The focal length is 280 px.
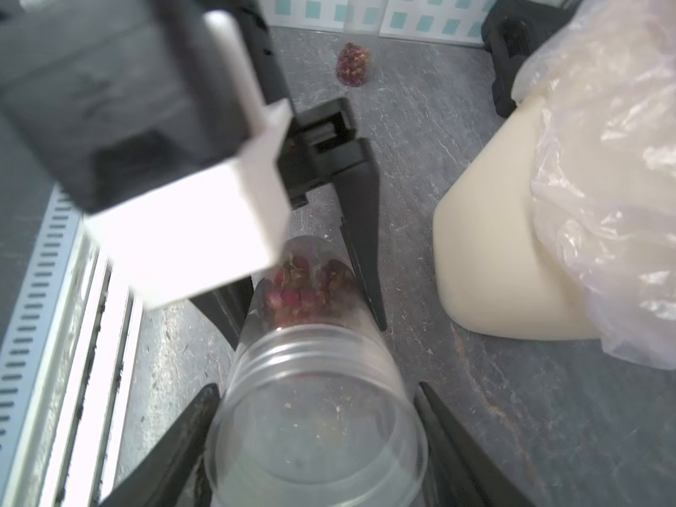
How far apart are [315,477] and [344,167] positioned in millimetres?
101

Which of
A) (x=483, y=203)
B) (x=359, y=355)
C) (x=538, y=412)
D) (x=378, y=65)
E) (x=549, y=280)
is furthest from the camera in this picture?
(x=378, y=65)

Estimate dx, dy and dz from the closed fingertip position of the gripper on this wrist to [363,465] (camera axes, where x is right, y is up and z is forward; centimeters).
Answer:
(1.4, -1.2, -0.8)

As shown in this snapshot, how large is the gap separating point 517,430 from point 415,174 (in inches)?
12.94

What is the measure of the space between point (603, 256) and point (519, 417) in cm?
27.8

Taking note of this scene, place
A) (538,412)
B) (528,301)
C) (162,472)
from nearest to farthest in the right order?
(162,472) → (528,301) → (538,412)

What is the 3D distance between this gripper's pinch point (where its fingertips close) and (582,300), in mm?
153

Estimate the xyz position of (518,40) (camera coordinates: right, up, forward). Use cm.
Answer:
(32.9, 36.6, 53.5)

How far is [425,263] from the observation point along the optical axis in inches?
15.53

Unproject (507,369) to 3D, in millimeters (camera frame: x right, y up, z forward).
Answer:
(206, -132, 368)

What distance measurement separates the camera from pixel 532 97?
0.225 m

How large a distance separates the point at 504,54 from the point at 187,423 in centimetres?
68.3

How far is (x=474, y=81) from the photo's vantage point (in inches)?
21.53

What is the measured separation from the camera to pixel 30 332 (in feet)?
0.899

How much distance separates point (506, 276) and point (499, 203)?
0.196ft

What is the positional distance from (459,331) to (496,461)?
131 mm

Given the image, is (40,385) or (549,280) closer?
(549,280)

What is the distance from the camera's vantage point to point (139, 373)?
0.285 metres

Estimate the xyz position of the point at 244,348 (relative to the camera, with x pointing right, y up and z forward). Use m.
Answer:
(-0.033, -0.030, 0.097)

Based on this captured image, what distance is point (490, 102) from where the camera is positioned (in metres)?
0.536

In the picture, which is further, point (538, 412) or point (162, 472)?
point (538, 412)

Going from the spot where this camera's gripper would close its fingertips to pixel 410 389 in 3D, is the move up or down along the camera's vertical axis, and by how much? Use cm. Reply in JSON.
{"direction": "down", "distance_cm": 9.7}

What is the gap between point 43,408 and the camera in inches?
10.20

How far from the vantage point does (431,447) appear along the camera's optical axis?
8.4cm

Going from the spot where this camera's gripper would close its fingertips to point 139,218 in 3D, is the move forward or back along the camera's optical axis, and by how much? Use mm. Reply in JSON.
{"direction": "back", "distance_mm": 51}

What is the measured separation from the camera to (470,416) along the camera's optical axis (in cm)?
34.0

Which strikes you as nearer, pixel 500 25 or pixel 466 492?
pixel 466 492
